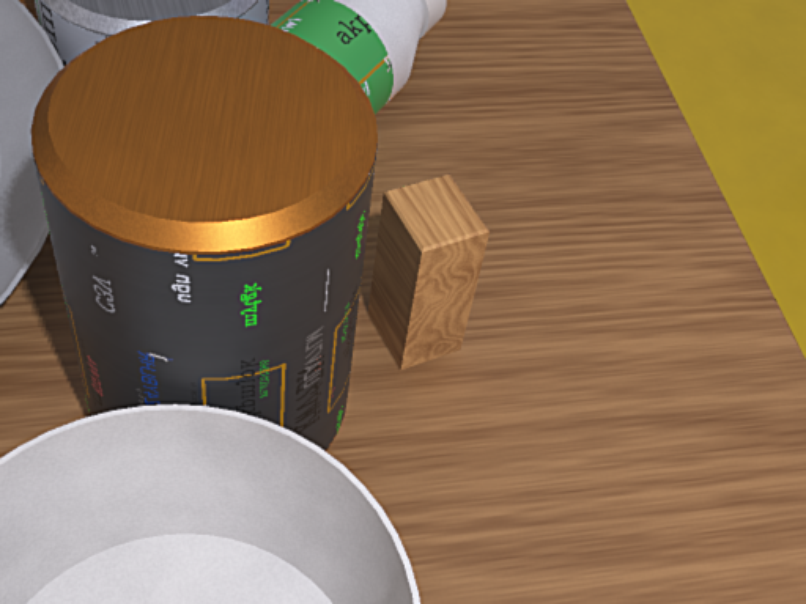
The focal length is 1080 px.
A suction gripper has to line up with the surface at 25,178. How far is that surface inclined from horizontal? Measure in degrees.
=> 30 degrees
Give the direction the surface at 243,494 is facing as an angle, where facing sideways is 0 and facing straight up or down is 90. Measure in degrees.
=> 7 degrees
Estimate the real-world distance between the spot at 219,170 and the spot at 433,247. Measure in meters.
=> 0.08 m
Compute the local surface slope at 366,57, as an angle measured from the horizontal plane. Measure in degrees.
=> 48 degrees
